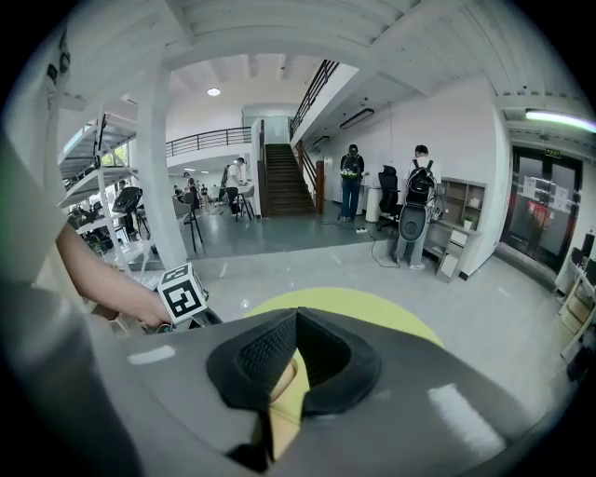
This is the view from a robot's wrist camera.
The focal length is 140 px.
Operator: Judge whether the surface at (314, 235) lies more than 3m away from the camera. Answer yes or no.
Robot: no
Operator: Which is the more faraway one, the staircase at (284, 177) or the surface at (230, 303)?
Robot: The staircase at (284, 177), I'd say.
